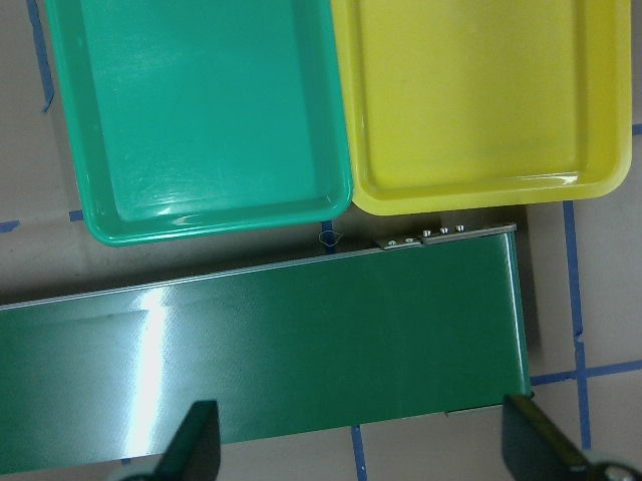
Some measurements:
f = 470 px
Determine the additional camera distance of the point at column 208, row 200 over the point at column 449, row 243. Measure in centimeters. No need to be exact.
6 centimetres

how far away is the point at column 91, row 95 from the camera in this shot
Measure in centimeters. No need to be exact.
44 centimetres

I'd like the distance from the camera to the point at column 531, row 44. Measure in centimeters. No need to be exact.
44 centimetres

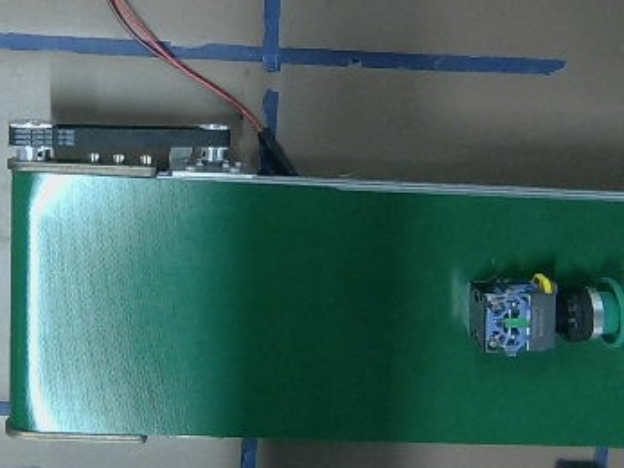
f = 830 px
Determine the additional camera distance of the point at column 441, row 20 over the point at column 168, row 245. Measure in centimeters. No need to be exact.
7 centimetres

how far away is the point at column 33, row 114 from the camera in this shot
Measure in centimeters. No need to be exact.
50 centimetres

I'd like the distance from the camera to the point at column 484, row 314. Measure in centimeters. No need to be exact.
47 centimetres

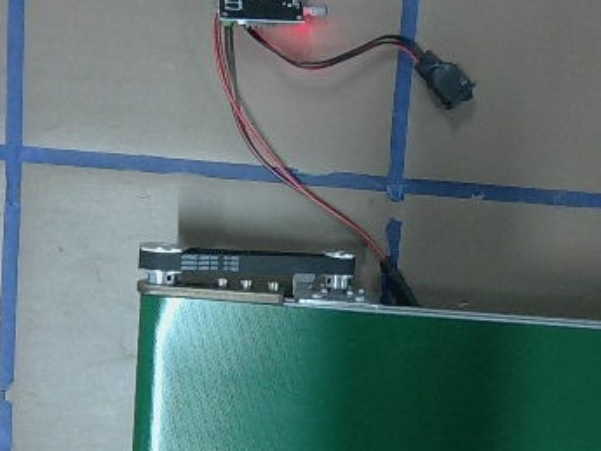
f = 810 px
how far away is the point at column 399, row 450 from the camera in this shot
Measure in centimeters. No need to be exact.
45 centimetres

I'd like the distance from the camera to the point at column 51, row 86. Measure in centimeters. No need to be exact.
51 centimetres

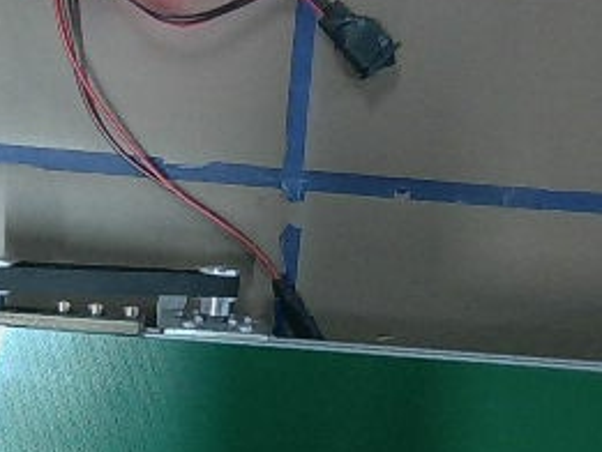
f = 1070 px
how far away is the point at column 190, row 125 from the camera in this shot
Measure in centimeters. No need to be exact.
51 centimetres

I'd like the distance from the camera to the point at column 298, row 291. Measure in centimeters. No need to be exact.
52 centimetres

